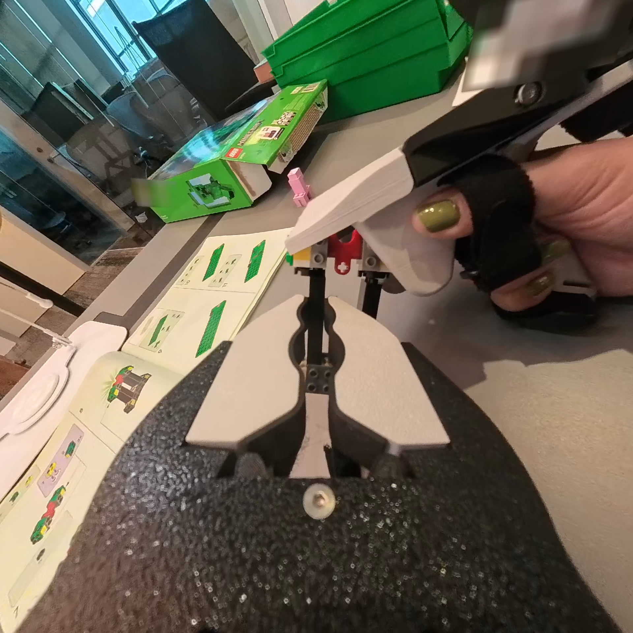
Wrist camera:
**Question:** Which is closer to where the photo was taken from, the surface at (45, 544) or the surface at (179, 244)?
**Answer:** The closer one is the surface at (45, 544).

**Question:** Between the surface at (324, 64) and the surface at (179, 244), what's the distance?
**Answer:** Somewhere around 0.364 metres.

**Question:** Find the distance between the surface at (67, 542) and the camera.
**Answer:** Close to 0.198 metres.

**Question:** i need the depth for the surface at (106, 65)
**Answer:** It's about 3.996 metres away.

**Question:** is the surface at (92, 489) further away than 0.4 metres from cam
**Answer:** no

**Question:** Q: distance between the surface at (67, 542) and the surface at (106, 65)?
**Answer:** That's roughly 6.226 metres.

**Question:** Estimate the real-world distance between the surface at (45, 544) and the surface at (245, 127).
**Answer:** Approximately 0.511 metres.

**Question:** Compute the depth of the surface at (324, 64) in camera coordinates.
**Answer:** 0.405 metres, roughly.

